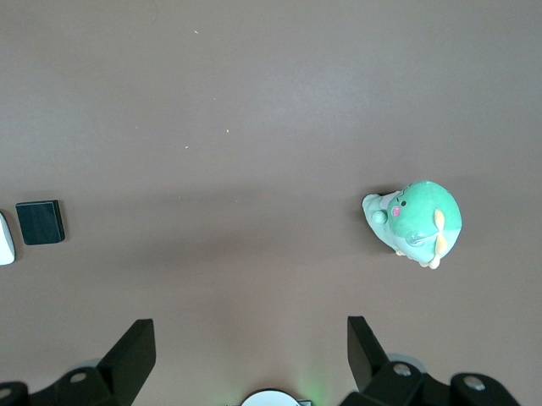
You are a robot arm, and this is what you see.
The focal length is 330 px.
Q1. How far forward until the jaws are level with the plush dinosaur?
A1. Approx. 0.308m

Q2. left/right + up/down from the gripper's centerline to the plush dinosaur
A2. Right by 0.222m; up by 0.002m

